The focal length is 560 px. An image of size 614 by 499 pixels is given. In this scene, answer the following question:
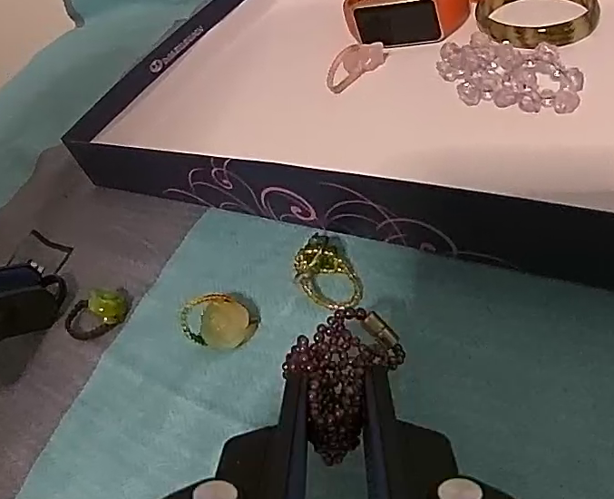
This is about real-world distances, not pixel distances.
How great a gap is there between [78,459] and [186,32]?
246mm

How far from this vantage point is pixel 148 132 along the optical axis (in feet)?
0.936

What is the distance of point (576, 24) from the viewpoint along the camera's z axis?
211mm

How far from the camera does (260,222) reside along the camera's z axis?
8.32 inches

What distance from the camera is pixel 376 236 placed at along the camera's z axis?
179 millimetres

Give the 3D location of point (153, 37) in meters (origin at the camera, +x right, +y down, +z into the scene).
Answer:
(-0.124, -0.170, 0.412)

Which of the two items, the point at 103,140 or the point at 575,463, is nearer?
the point at 575,463

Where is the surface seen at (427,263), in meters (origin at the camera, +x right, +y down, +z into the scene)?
(0.037, 0.004, 0.170)

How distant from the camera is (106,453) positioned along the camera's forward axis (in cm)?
16.4

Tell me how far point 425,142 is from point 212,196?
0.086m

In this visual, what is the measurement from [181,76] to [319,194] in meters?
0.172

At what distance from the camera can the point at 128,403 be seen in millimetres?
175

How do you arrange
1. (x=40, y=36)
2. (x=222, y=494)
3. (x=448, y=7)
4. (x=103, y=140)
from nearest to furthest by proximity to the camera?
1. (x=222, y=494)
2. (x=448, y=7)
3. (x=103, y=140)
4. (x=40, y=36)

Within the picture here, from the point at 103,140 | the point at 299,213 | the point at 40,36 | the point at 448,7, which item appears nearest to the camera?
the point at 299,213

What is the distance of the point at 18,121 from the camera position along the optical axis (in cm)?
40.5

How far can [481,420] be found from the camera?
13.1 cm

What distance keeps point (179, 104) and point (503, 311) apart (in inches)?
8.59

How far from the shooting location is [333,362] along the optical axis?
0.391 ft

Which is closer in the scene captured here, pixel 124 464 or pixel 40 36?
pixel 124 464

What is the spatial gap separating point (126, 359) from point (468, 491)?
0.146m

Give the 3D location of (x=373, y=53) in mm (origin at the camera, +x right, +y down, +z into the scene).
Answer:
(31, -93, 251)

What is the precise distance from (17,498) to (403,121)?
0.678 ft

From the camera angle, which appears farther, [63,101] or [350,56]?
[63,101]
